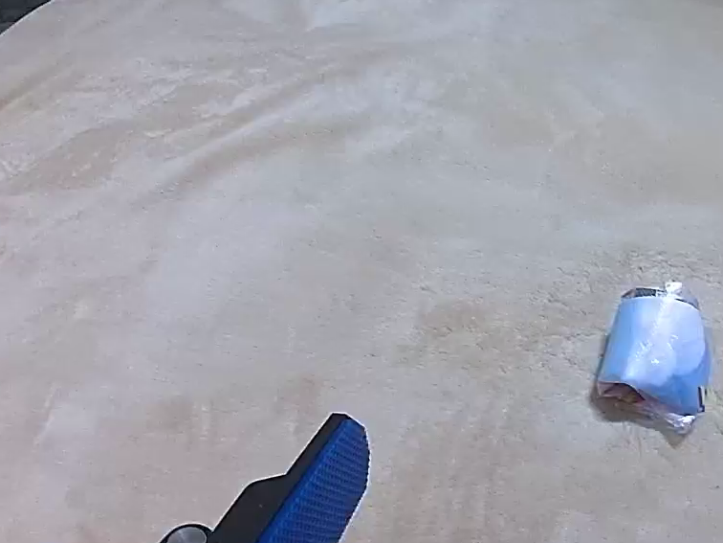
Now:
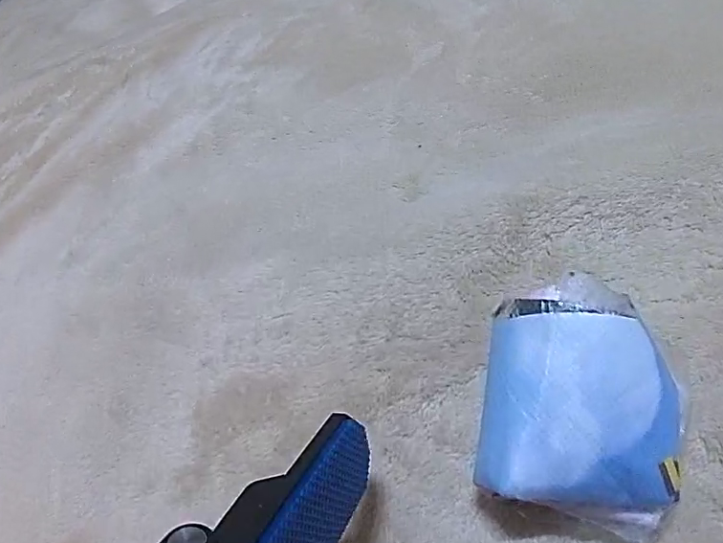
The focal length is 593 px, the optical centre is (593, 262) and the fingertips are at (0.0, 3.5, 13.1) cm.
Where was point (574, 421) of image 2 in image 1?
[665, 350]
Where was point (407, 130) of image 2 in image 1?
[553, 186]
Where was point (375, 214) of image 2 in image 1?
[535, 231]
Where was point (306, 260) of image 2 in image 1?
[496, 245]
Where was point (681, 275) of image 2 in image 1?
[712, 307]
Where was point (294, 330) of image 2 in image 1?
[492, 282]
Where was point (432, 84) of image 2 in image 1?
[568, 160]
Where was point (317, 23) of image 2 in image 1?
[478, 87]
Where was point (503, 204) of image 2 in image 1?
[618, 244]
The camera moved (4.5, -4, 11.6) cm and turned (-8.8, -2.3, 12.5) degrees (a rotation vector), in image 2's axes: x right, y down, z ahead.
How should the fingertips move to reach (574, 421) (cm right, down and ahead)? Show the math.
Match in image 1: (665, 350)
Lens distortion: small
With the camera's turn undone = (665, 350) rotated by (8.8, 2.3, -12.5) degrees = (696, 239)
Shift in y = 239 - 421 = -182 px
Pixels from centre = 239 - 262 = -23 px
Depth = (focal length * move down - pixels from centre * move ahead) / shift = (593 * (-4) - (-23) * 11.6) / (-182) = (-2372 - (-266.8)) / (-182) = -2105.2 / (-182) = 11.6 cm
Right of the camera = (x - centre x) * depth / focal length = (574 - 593) * 11.6 / 593 = -0.4 cm
Down from the camera = (y - centre y) * depth / focal length = (421 - 262) * 11.6 / 593 = 3.1 cm
From the fingertips = (right, down, depth) - fingertips = (-0.4, 3.1, 11.6) - (0.0, 3.5, 13.1) = (-0.4, -0.4, -1.5) cm
Between the fingers? yes
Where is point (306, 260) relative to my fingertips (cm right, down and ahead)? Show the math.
Match in image 1: (496, 245)
Lens distortion: too large to triangulate
Estimated depth: about 16.2 cm
Right of the camera: about -8.6 cm
Down from the camera: about -0.1 cm
From the fingertips = (right, down, depth) - fingertips = (-8.6, -0.1, 16.2) - (0.0, 3.5, 13.1) = (-8.6, -3.6, 3.1) cm
Between the fingers? no
